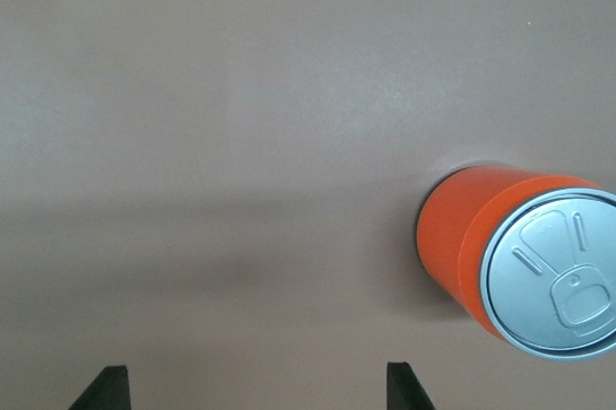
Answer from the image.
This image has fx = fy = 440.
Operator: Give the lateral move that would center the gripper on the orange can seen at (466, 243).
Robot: 19.2 cm to the right
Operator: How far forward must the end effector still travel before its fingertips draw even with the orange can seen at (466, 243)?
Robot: About 27.1 cm
